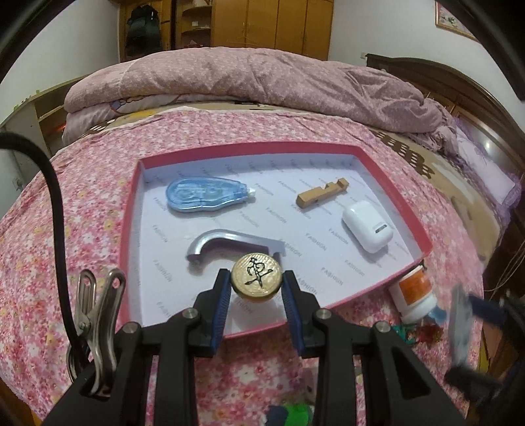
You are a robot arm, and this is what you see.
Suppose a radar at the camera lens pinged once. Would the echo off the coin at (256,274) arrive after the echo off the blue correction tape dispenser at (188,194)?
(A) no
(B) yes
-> A
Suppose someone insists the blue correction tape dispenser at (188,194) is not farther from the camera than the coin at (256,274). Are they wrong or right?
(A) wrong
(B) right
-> A
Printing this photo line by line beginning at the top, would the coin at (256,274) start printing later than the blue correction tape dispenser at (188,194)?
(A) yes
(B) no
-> A
